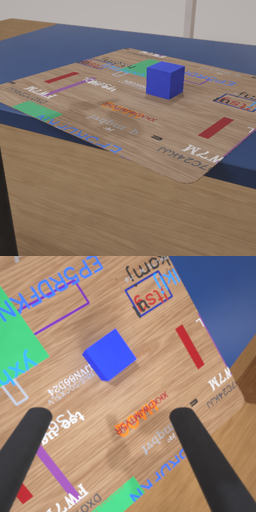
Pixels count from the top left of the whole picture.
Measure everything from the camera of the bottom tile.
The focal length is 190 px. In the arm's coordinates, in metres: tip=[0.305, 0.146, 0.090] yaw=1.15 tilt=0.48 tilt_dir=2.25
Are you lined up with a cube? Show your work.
Cube: at (109, 355)
Going straight down, the gripper lands at: (82, 390)
Error right in the image ≈ 0.028 m
Error up in the image ≈ 0.047 m
Image right, in the arm's axes = (cos(yaw), sin(yaw)) = (cos(1.15), sin(1.15)) = (0.408, 0.913)
Image up, in the arm's axes = (-sin(yaw), cos(yaw)) = (-0.913, 0.408)
Move = error right × image right + error up × image up = 0.028 × (0.408, 0.913) + 0.047 × (-0.913, 0.408) = (-0.031, 0.045) m
Target = tip + move = (0.305, 0.146) + (-0.031, 0.045) = (0.274, 0.191) m
Length of the move = √((-0.031)² + 0.045²) = 0.055 m
Lined up (within 0.02 m)? 0.055 ≥ 0.02, so no
